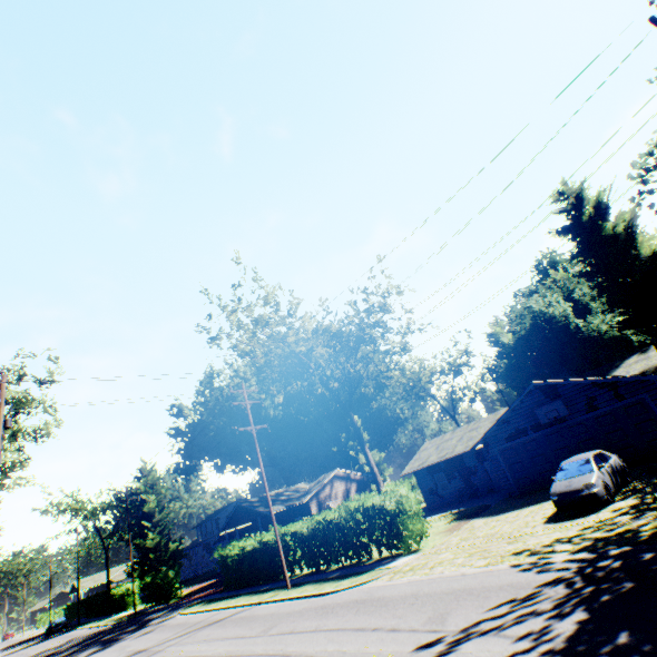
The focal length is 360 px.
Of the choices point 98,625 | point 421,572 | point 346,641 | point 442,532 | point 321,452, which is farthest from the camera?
point 321,452

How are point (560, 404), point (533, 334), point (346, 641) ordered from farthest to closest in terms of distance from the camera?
1. point (533, 334)
2. point (560, 404)
3. point (346, 641)

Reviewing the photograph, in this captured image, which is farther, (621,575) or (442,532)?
(442,532)

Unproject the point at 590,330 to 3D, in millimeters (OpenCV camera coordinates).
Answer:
(33429, 314, 45088)

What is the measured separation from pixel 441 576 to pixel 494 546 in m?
2.59

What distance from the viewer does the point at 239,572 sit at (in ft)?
88.5

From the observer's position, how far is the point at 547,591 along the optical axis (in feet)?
26.5

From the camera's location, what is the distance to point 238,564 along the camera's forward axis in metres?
27.2

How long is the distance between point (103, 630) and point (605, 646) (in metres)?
43.6

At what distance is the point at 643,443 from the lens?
18.6 meters

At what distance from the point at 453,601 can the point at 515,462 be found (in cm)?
1600

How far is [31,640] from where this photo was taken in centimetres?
5415

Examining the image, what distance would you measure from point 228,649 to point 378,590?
18.6 feet

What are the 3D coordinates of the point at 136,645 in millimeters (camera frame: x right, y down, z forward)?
(-10664, 17644, 20028)

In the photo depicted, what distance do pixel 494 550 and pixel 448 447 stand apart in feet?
68.2

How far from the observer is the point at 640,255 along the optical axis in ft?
109

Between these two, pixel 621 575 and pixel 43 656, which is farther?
pixel 43 656

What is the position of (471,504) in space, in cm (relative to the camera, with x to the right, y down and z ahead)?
(1032, 1278, 2568)

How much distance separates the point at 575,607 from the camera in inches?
275

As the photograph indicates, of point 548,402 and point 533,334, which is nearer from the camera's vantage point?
point 548,402

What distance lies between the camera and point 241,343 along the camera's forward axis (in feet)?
134

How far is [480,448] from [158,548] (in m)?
48.3

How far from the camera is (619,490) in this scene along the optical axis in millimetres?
14519
